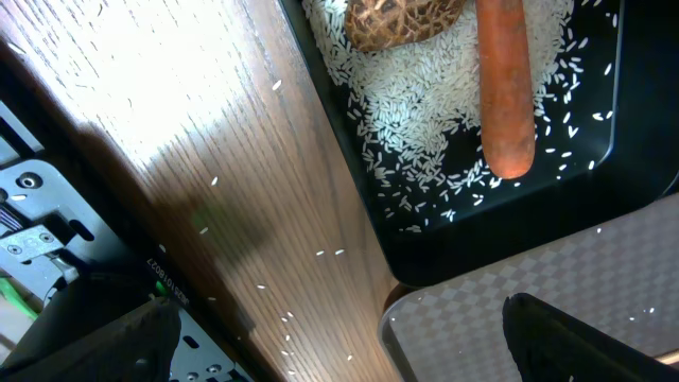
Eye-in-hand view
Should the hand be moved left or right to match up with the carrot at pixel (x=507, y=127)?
Right.
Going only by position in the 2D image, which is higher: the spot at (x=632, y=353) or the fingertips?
The fingertips.
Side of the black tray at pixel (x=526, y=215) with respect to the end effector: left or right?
Right.
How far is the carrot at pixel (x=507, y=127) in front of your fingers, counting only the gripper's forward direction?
11.4 cm.
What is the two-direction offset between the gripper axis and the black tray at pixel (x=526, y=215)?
Right: 13.2 cm; down: 5.1 cm.
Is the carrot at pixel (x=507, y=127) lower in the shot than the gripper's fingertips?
No.
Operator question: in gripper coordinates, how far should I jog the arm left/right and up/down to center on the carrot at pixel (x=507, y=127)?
Right: 9.1 cm; up: 2.1 cm.
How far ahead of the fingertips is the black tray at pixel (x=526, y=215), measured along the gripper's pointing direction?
14.2 cm.
